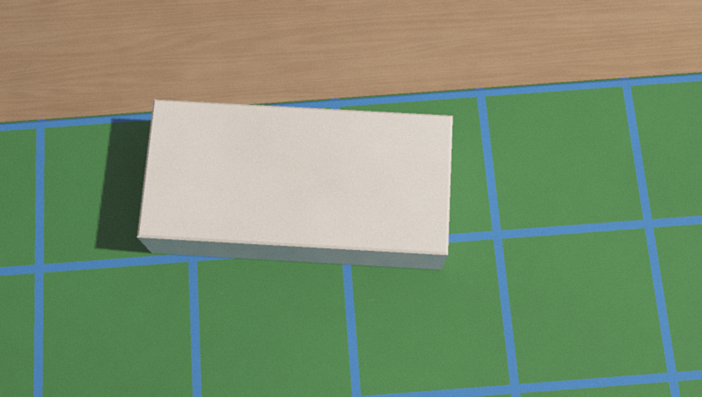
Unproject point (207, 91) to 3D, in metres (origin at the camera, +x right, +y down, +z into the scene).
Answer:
(-0.187, -0.139, 1.286)

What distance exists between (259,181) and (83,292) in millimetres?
80

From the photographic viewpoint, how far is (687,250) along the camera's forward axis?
36.9 centimetres

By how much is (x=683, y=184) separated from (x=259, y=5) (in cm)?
100.6

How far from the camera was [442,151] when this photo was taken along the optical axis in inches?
13.78

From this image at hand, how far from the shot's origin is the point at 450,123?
1.158 feet

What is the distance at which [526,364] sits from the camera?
0.36 meters

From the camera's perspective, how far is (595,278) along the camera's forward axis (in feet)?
1.20

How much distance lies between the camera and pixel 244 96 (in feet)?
4.21

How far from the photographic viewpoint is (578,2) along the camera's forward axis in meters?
1.32

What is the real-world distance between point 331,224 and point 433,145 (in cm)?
4.6

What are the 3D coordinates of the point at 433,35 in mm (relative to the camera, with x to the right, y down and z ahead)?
(109, -215, 1305)

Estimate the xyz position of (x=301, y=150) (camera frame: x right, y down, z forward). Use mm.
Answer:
(-17, -17, 350)

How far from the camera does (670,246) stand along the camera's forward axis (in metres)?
0.37

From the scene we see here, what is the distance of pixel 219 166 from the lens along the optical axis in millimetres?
349

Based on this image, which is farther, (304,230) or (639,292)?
(639,292)

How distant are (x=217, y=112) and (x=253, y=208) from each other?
0.04 metres

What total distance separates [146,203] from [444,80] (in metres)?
0.97

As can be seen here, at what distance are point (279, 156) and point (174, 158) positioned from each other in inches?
1.46
